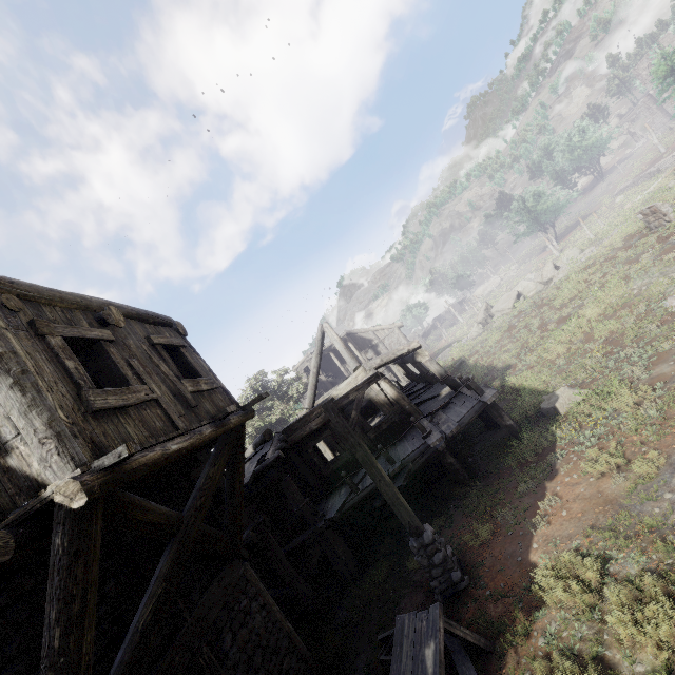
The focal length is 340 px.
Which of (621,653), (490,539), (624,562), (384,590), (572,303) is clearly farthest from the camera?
(572,303)

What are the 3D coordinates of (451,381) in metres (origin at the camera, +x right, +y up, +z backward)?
(4.57, -1.75, -13.47)

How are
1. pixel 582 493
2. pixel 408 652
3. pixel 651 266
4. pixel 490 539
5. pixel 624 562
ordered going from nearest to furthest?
pixel 624 562 → pixel 408 652 → pixel 582 493 → pixel 490 539 → pixel 651 266

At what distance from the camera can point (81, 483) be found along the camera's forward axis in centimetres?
332

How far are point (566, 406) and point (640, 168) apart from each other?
6143 centimetres

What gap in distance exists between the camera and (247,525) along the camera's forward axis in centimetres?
972

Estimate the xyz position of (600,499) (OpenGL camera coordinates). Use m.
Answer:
(5.03, -3.09, -6.45)

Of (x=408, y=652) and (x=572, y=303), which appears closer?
(x=408, y=652)

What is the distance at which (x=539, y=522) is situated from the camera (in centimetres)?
709

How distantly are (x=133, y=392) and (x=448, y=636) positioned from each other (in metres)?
6.80

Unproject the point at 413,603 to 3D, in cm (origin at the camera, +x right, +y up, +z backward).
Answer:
(176, -614, -778)

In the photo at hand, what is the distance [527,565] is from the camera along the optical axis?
20.9 ft

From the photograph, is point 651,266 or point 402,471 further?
point 651,266

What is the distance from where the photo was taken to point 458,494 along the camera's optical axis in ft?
34.8

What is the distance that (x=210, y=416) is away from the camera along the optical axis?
22.2 ft

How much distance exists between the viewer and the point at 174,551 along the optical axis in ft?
17.5

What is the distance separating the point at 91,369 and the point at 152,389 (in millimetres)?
918

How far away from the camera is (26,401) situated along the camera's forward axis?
3.59m

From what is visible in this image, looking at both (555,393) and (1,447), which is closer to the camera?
(1,447)

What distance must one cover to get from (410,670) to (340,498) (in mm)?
6349

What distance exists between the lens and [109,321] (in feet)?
18.8

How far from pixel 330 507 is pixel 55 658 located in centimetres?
916

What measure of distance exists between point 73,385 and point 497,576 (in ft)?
26.5
